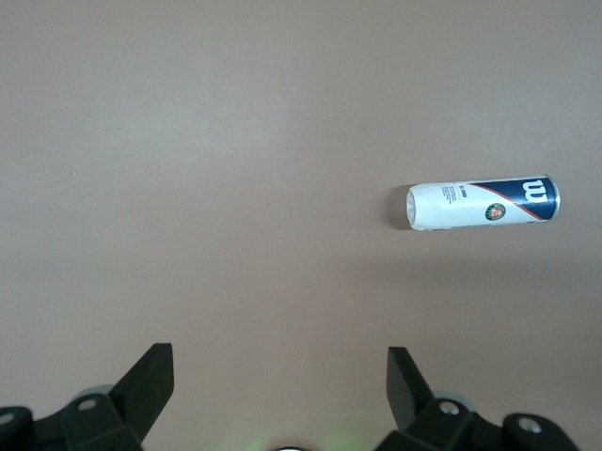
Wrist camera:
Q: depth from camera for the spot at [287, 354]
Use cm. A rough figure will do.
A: about 68 cm
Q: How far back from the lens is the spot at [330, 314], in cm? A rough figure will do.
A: about 66 cm
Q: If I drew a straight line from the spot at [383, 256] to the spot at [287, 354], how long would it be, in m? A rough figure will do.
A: about 0.25 m
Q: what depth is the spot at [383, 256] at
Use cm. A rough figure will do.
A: about 64 cm
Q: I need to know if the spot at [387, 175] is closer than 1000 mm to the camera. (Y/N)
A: Y
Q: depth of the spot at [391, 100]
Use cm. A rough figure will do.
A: about 59 cm
